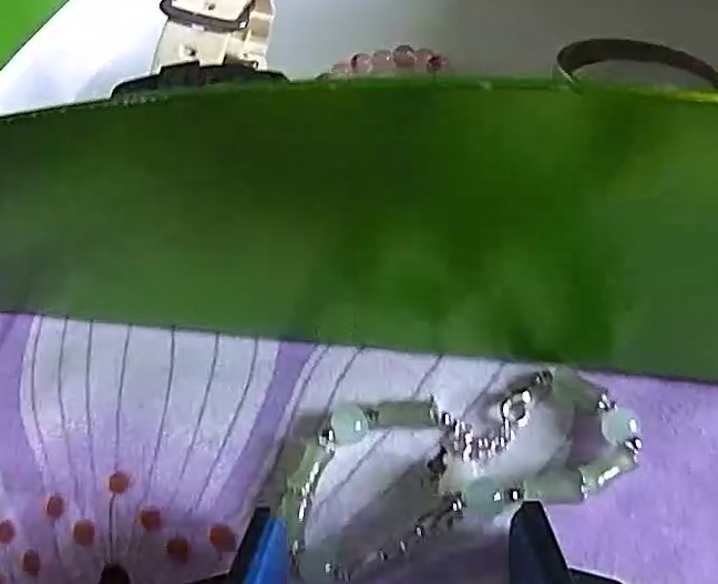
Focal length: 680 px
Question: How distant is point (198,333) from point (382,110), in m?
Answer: That's roughly 0.095 metres.

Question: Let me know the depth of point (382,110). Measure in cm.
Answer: It's about 10.2 centimetres away.

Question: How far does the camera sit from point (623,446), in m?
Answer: 0.129 metres or so.

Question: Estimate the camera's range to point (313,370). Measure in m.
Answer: Somewhere near 0.161 metres.

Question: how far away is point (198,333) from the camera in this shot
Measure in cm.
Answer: Its depth is about 17.6 centimetres.

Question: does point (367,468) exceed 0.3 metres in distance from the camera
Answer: No

